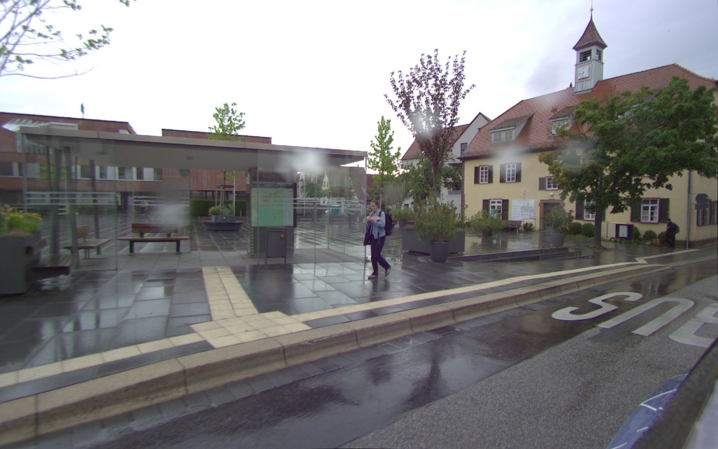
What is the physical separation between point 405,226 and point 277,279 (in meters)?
5.77

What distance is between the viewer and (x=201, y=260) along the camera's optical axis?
942 centimetres

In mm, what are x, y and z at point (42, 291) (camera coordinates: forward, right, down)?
(5955, -5008, 1094)

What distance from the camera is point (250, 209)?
10.2m

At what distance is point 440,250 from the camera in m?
10.6

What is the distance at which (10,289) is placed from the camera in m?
5.58

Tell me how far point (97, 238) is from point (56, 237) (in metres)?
1.07

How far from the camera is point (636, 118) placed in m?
17.4

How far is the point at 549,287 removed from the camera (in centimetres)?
794

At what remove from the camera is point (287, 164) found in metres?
10.4

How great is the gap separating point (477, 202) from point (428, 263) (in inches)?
1051

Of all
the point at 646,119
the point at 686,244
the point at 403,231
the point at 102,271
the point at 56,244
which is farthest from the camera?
the point at 686,244

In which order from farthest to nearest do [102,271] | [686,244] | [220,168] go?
[686,244] > [220,168] > [102,271]

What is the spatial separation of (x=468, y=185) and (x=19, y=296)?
34.3 metres

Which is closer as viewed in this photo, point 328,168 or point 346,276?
point 346,276

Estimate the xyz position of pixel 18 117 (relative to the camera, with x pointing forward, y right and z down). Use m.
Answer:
(52.35, -47.37, -13.91)

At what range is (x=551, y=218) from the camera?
1640 centimetres

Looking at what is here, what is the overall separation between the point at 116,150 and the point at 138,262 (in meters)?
2.55

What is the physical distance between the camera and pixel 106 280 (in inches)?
271

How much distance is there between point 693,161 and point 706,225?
10.6m

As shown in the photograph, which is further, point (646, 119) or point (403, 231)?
point (646, 119)

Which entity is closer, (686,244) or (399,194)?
(686,244)

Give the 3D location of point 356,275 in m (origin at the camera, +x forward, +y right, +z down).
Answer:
(8.08, 0.04, 1.16)
